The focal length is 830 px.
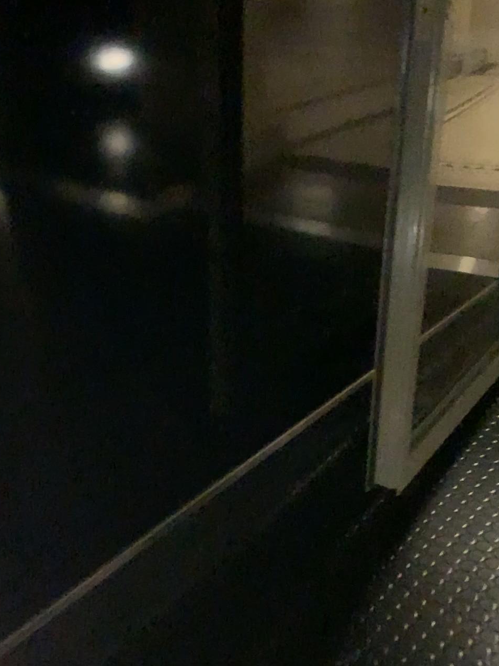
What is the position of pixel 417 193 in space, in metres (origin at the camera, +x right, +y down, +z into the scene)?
(0.31, -0.25, 1.54)

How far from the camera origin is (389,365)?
1633 mm

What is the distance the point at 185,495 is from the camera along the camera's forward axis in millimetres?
1580

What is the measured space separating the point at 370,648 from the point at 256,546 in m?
0.34

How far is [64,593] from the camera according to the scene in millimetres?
1358

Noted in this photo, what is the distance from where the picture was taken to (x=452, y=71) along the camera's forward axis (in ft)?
5.12

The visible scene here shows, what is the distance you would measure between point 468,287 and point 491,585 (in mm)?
845

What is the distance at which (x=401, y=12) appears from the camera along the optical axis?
1668 millimetres

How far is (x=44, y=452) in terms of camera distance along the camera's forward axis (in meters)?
1.22

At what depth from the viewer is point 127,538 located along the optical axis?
1460 millimetres

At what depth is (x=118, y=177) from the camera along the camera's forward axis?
1.20 m

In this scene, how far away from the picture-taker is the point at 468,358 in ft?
7.02

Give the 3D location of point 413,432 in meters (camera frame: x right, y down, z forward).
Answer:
(0.36, 0.22, 1.86)

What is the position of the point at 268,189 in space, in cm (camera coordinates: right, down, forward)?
(3, -26, 150)
